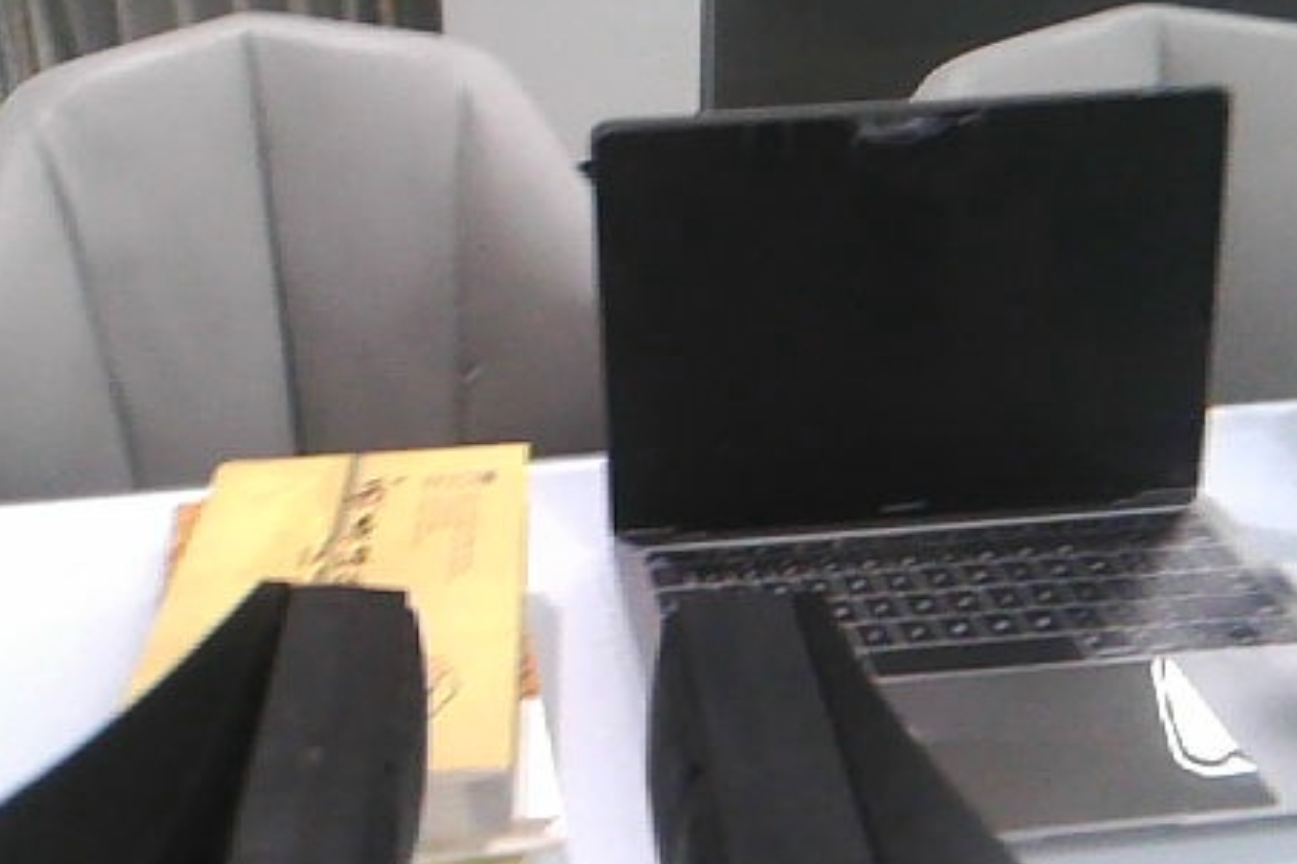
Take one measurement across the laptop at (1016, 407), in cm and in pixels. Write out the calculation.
Real size ≈ 31.5 cm
Edges: (992, 102), (1052, 835)
Size in pixels = sqrt((1052 - 992)^2 + (835 - 102)^2) = 735 px
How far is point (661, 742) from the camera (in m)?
0.10
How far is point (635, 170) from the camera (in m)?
0.63
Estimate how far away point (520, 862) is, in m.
0.50
